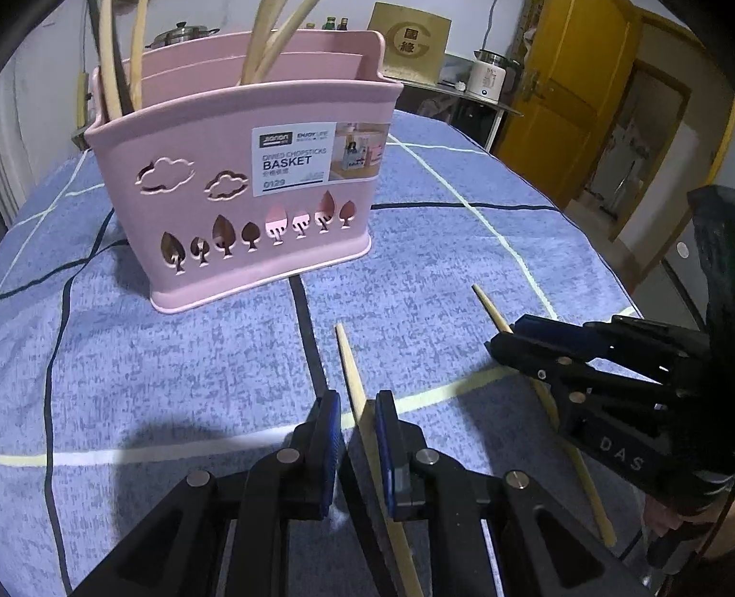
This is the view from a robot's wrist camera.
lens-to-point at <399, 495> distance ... 6.4 centimetres
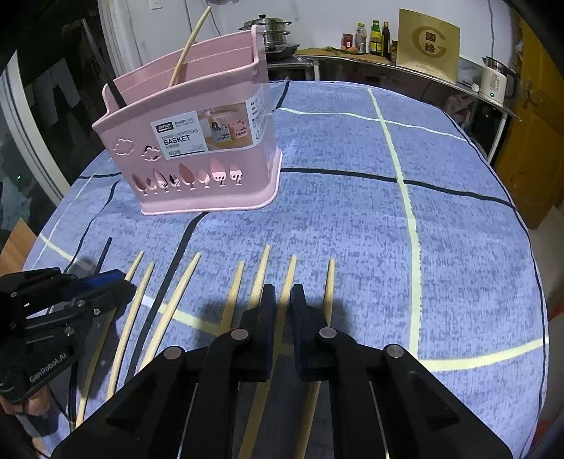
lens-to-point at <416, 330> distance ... 10.1 centimetres
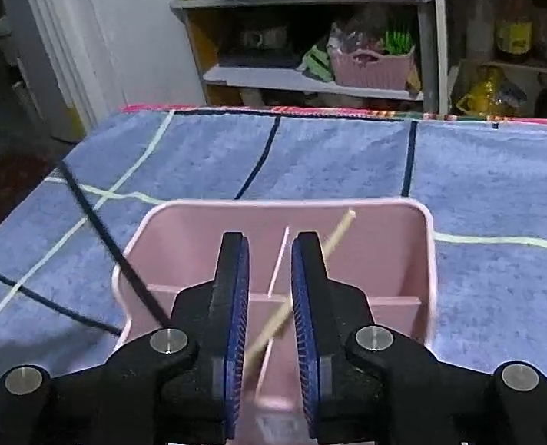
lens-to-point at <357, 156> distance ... 47.5 centimetres
